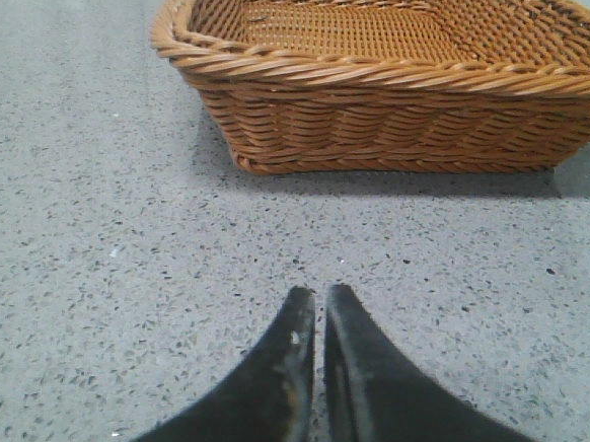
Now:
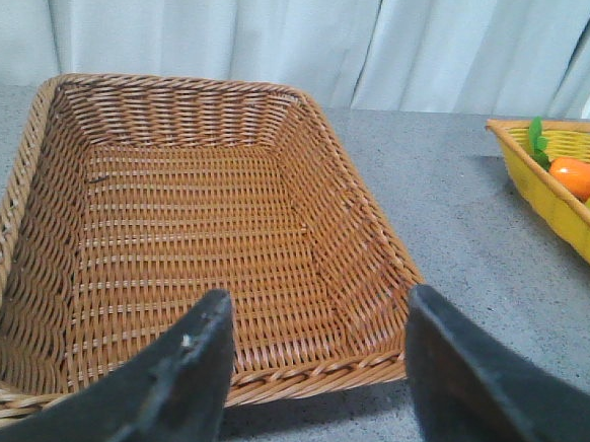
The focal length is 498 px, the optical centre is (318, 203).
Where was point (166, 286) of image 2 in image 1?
hidden
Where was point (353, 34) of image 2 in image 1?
out of view
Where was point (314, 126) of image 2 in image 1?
out of view
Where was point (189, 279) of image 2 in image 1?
hidden
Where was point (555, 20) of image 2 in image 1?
out of view
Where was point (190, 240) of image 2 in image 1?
hidden
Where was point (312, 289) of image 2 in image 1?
hidden
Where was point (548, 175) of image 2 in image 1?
out of view
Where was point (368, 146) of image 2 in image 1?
hidden
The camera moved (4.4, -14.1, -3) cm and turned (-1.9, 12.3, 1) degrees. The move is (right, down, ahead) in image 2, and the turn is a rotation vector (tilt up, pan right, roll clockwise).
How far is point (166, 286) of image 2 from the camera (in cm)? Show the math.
Match in image 1: hidden, so can't triangulate
Depth: about 33.7 cm
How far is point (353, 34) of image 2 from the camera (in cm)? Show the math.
Match in image 1: out of view, so can't triangulate
Depth: about 59.4 cm
